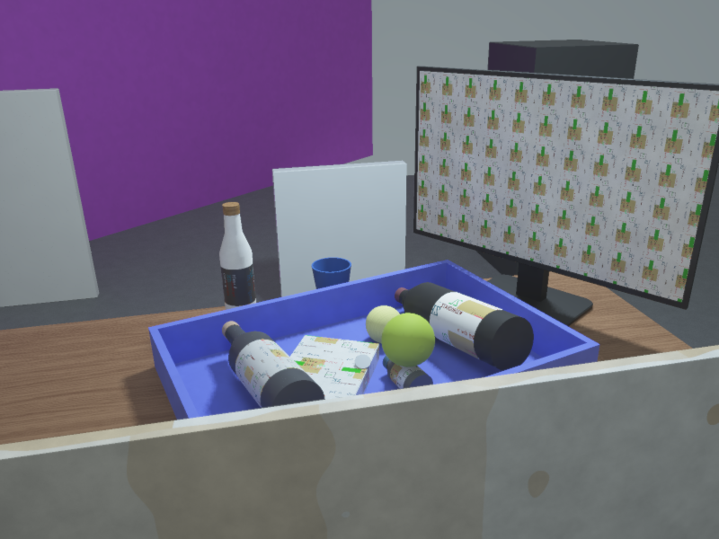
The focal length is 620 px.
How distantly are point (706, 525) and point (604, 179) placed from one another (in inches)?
22.33

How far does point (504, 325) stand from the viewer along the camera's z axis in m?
0.932

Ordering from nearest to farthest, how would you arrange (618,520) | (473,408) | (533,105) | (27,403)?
(473,408)
(618,520)
(27,403)
(533,105)

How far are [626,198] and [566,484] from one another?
577 millimetres

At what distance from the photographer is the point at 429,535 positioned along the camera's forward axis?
628 mm

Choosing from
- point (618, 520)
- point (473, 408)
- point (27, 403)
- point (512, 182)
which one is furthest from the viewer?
point (512, 182)

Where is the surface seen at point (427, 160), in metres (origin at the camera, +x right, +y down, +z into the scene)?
(0.144, -0.232, 1.312)

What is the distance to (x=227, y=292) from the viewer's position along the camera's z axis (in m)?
1.163

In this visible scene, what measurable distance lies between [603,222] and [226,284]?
69.1 cm

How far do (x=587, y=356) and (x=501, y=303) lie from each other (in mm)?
215

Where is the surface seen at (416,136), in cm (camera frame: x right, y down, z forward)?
(12.1, -28.2, 131.4)

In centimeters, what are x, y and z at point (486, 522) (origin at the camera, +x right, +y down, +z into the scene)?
(13.1, 26.1, 63.8)

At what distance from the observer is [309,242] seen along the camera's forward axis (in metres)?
2.972

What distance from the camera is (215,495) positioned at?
552 mm

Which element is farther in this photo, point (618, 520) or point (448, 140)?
point (448, 140)

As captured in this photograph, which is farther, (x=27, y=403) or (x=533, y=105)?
(x=533, y=105)

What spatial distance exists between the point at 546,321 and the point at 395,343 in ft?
0.932

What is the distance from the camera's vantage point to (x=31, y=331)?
1174 mm

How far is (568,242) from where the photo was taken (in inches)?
44.93

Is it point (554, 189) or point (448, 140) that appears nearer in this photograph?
point (554, 189)

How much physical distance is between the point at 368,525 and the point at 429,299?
1.713 feet

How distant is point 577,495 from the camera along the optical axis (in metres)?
0.652

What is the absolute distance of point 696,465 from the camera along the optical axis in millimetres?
675
